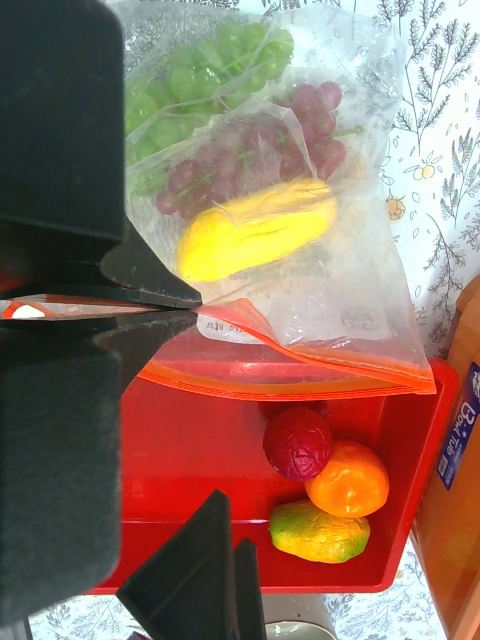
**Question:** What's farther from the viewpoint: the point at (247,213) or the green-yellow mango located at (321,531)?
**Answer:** the green-yellow mango located at (321,531)

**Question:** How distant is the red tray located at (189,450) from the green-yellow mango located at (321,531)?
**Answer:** 16.4cm

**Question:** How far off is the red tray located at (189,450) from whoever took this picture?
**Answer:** 42.6cm

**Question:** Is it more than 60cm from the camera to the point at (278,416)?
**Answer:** no

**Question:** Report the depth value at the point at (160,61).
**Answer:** 27.8cm

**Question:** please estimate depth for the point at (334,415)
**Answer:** 41.3cm

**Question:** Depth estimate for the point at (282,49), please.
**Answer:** 27.9cm

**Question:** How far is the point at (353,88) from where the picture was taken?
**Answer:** 29.2cm

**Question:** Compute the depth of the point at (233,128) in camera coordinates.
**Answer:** 28.2cm

